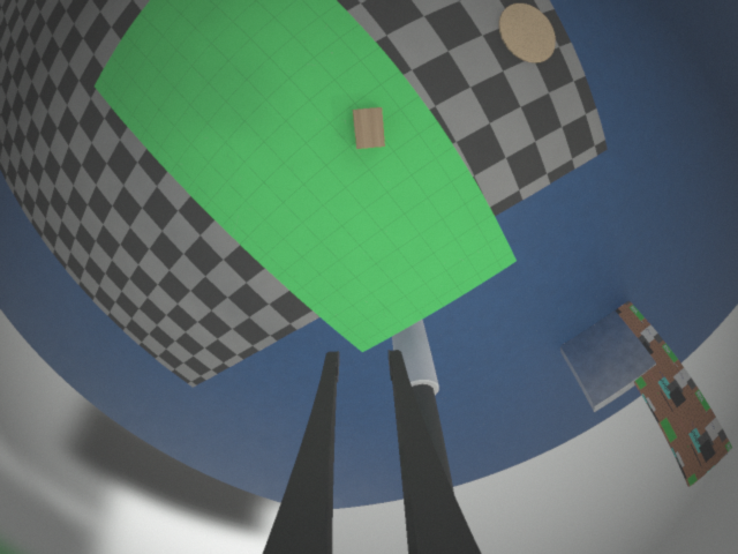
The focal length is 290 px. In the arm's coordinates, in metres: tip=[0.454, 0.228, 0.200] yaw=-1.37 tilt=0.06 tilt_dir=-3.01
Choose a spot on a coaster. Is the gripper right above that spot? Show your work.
Coaster: at (527, 32)
Spot straight below the gripper: (361, 184)
Error right in the image ≈ 0.217 m
Error up in the image ≈ 0.232 m
Image right, in the arm's axes = (cos(yaw), sin(yaw)) = (cos(-1.37), sin(-1.37)) = (0.199, -0.980)
Image up, in the arm's axes = (-sin(yaw), cos(yaw)) = (0.980, 0.199)
Move = error right * image right + error up * image up = 0.217 * (0.199, -0.980) + 0.232 * (0.980, 0.199) = (0.271, -0.166) m
New position = tip + move = (0.454, 0.228) + (0.271, -0.166) = (0.725, 0.062) m
Distance to move = sqrt(0.271^2 + (-0.166)^2) = 0.318 m
Lined up (within 0.02 m)? 0.318 >= 0.02, so no
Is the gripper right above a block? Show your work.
Block: at (369, 127)
Spot straight below the gripper: (361, 184)
Error right in the image ≈ 0.010 m
Error up in the image ≈ 0.076 m
Image right, in the arm's axes = (cos(yaw), sin(yaw)) = (cos(-1.37), sin(-1.37)) = (0.199, -0.980)
Image up, in the arm's axes = (-sin(yaw), cos(yaw)) = (0.980, 0.199)
Move = error right * image right + error up * image up = 0.010 * (0.199, -0.980) + 0.076 * (0.980, 0.199) = (0.076, 0.005) m
New position = tip + move = (0.454, 0.228) + (0.076, 0.005) = (0.530, 0.233) m
Distance to move = sqrt(0.076^2 + 0.005^2) = 0.076 m
Lined up (within 0.02 m)? 0.076 >= 0.02, so no
